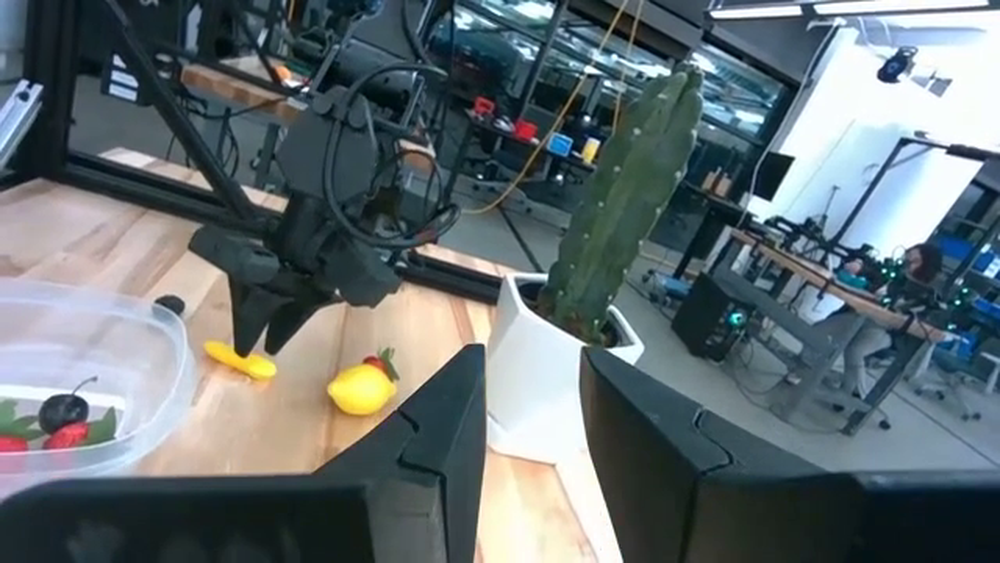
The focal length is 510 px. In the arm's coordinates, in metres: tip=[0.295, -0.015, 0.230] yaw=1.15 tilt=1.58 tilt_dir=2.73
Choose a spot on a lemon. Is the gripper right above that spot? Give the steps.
Lemon: pixel (363, 388)
Going straight down, the gripper lands: below the image
Error right in the image ≈ -0.050 m
Error up in the image ≈ 0.276 m
Image right, in the arm's axes = (cos(yaw), sin(yaw)) = (cos(1.15), sin(1.15)) = (0.408, 0.913)
Image up, in the arm's axes = (-sin(yaw), cos(yaw)) = (-0.913, 0.408)
Move = error right * image right + error up * image up = -0.050 * (0.408, 0.913) + 0.276 * (-0.913, 0.408) = (-0.272, 0.067) m
New position = tip + move = (0.295, -0.015) + (-0.272, 0.067) = (0.023, 0.052) m
Length of the move = sqrt((-0.272)^2 + 0.067^2) = 0.280 m
Lined up (within 0.02 m)? 0.280 >= 0.02, so no
